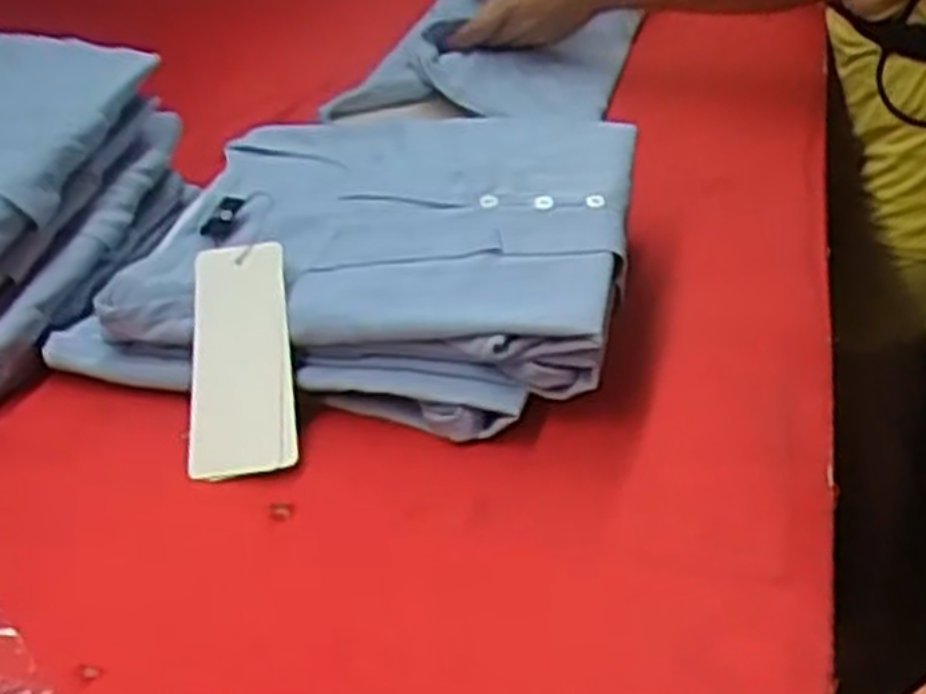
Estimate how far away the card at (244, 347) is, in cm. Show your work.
Opposite edges: (227, 246), (244, 476)
Actual size ~ 11.5 cm
Apparent size = sqrt((244 - 227)**2 + (476 - 246)**2) = 231 px
Focal length ~ 1060 px
Depth = focal length * actual size / apparent size = 1060 * 11.5 / 231 = 52.8 cm
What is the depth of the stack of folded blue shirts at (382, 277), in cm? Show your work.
Opposite edges: (42, 351), (600, 380)
Actual size ~ 31.9 cm
Apparent size = sqrt((600 - 42)**2 + (380 - 351)**2) = 559 px
Depth = focal length * actual size / apparent size = 1060 * 31.9 / 559 = 60.5 cm
